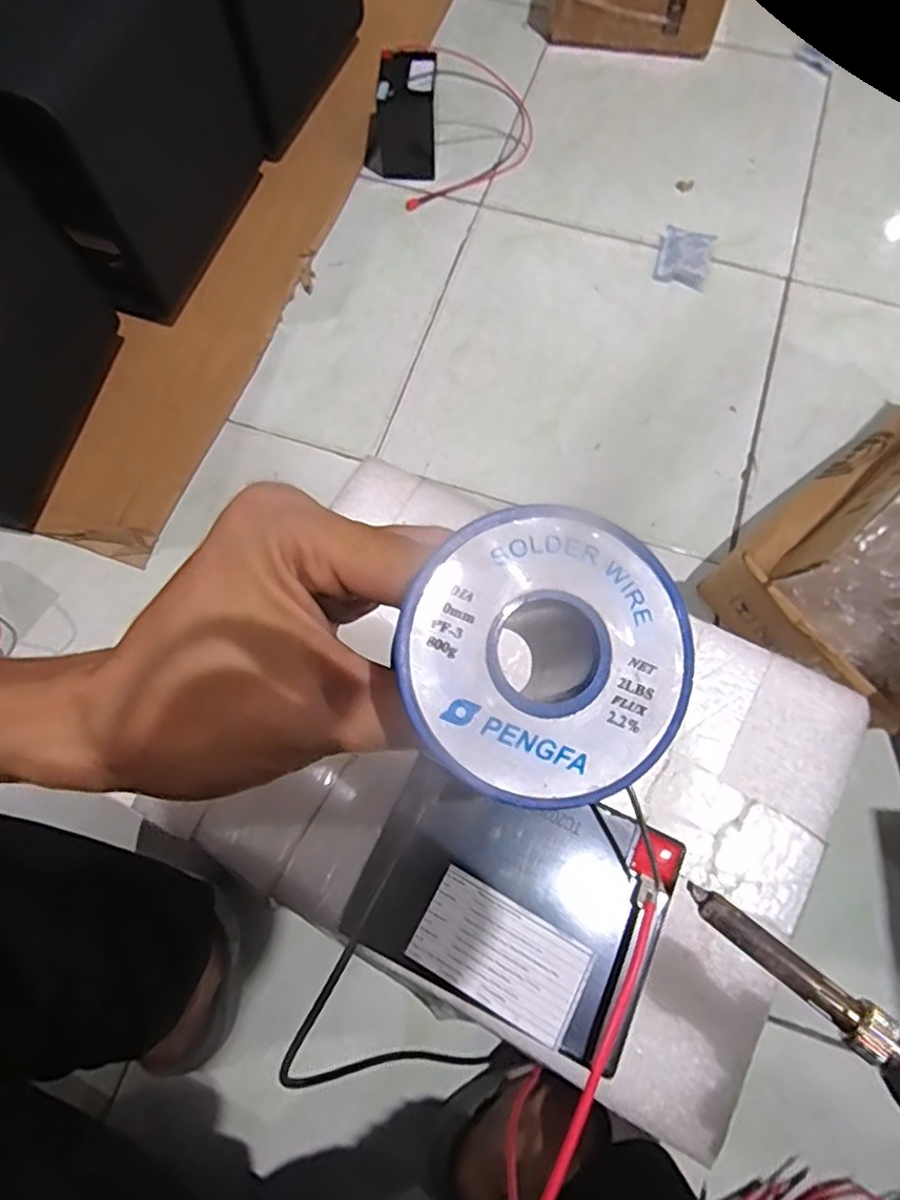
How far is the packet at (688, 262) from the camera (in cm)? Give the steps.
Edges: (677, 227), (664, 283)
Real size ~ 7.2 cm
Size in the image = sqrt((677 - 664)**2 + (283 - 227)**2) = 57 px
Focal length ~ 630 px
Depth = focal length * real size / size in the image = 630 * 7.2 / 57 = 79.6 cm
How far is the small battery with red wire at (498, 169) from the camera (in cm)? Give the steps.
Edges: (448, 49), (448, 199)
Real size ~ 19.4 cm
Size in the image = 199 - 49 = 150 px
Depth = focal length * real size / size in the image = 630 * 19.4 / 150 = 81.5 cm
